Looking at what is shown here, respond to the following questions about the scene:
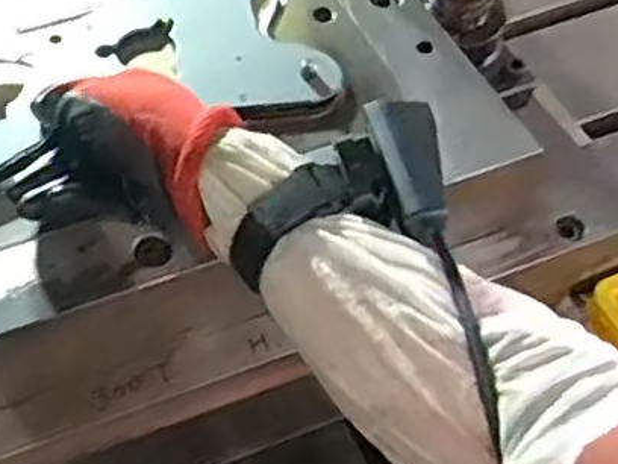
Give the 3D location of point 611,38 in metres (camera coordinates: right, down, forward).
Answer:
(0.308, -0.202, 0.982)

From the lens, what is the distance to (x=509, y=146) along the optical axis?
1.779 ft

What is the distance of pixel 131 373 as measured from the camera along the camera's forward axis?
1.620 feet

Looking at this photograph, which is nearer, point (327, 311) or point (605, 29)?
point (327, 311)

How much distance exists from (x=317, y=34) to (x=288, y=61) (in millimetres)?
50

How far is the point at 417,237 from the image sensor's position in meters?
0.365

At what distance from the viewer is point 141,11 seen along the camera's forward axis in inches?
21.74

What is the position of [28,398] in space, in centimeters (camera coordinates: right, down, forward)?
(-16.5, 9.7, 47.4)

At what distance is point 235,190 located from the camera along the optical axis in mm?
382

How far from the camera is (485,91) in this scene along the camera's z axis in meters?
0.552

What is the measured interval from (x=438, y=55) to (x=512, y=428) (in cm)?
30.2

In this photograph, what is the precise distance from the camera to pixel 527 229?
60.0 centimetres

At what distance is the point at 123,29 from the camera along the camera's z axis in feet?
1.773

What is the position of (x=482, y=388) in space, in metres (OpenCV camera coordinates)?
(0.062, 0.059, 0.331)

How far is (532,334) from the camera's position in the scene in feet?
1.094

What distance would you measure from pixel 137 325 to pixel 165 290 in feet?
0.091

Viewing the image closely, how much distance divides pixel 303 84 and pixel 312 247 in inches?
7.36

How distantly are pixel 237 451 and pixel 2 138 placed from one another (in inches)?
11.93

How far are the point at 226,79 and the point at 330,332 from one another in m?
0.220
